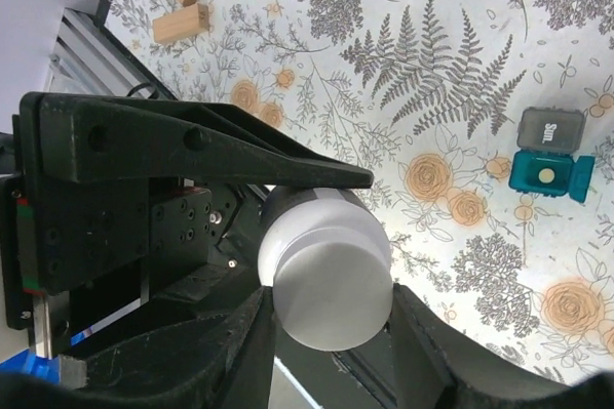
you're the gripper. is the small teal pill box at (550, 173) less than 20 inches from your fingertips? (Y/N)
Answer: Y.
